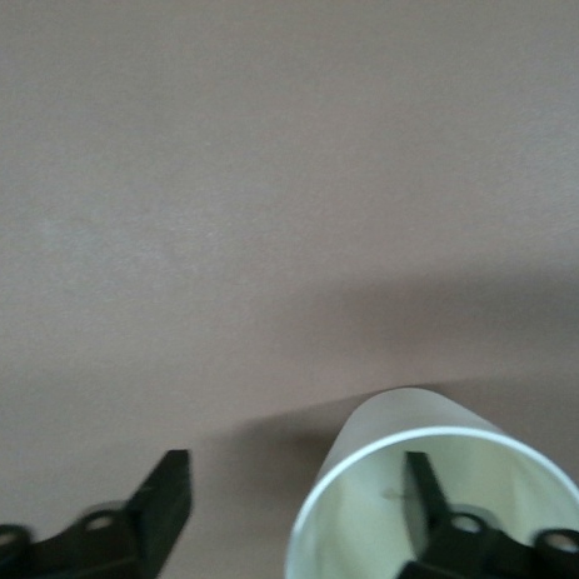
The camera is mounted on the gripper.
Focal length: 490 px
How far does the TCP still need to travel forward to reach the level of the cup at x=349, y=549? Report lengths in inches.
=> 0.4 in
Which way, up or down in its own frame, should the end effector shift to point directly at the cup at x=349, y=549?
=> down
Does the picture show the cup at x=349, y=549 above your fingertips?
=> no
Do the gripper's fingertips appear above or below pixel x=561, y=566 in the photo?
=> above
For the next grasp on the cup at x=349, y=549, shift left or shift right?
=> right
